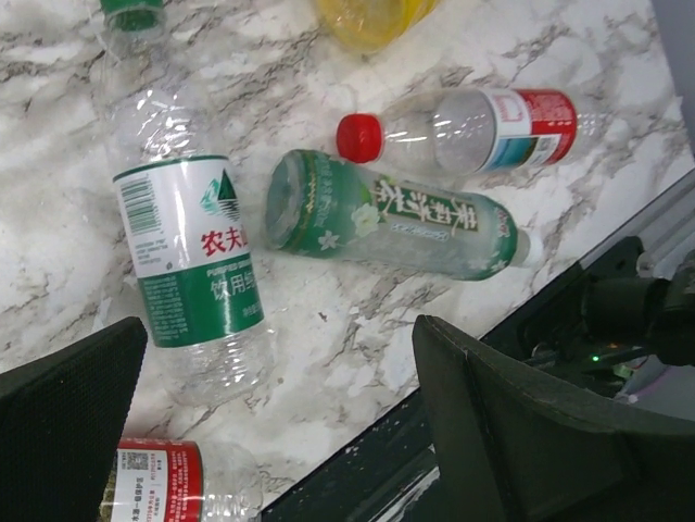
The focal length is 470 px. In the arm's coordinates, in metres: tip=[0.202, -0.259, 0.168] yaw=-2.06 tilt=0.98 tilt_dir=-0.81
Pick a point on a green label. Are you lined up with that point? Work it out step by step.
Green label: at (202, 299)
Going straight down, the gripper lands at: (203, 309)
Offset right in the image ≈ -0.001 m
Offset up in the image ≈ 0.005 m
Image right, in the arm's axes = (cos(yaw), sin(yaw)) = (cos(-2.06), sin(-2.06)) = (-0.470, -0.883)
Image up, in the arm's axes = (-sin(yaw), cos(yaw)) = (0.883, -0.470)
Move = offset right × image right + offset up × image up = -0.001 × (-0.470, -0.883) + 0.005 × (0.883, -0.470) = (0.005, -0.001) m
New position = tip + move = (0.202, -0.259) + (0.005, -0.001) = (0.207, -0.260) m
Length of the move = √(0.005² + (-0.001)²) = 0.005 m
Lined up (within 0.02 m)? 0.005 < 0.02, so yes
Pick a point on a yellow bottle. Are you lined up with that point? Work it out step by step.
Yellow bottle: at (368, 22)
Going straight down, the gripper lands at: (203, 309)
Offset right in the image ≈ 0.114 m
Offset up in the image ≈ 0.184 m
Image right, in the arm's axes = (cos(yaw), sin(yaw)) = (cos(-2.06), sin(-2.06)) = (-0.470, -0.883)
Image up, in the arm's axes = (-sin(yaw), cos(yaw)) = (0.883, -0.470)
Move = offset right × image right + offset up × image up = 0.114 × (-0.470, -0.883) + 0.184 × (0.883, -0.470) = (0.109, -0.187) m
New position = tip + move = (0.202, -0.259) + (0.109, -0.187) = (0.311, -0.446) m
Length of the move = √(0.109² + (-0.187)²) = 0.216 m
Lined up (within 0.02 m)? 0.216 ≥ 0.02, so no
